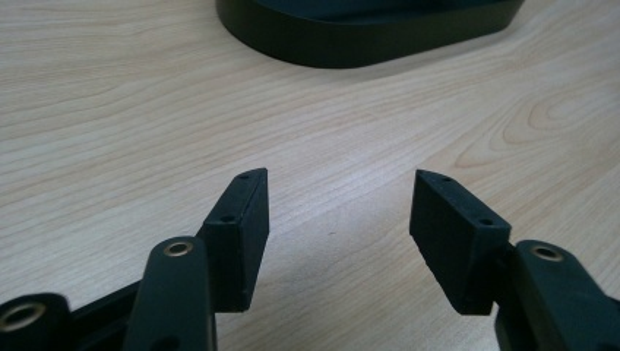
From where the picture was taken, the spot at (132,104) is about 6.5 inches away.
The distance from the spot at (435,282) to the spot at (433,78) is 5.9 inches.
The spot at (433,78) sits 8.7 inches from the camera.
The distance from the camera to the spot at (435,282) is 5.1 inches.
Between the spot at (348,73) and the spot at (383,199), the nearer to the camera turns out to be the spot at (383,199).
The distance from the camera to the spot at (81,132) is 5.9 inches.
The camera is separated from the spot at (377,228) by 5.6 inches.
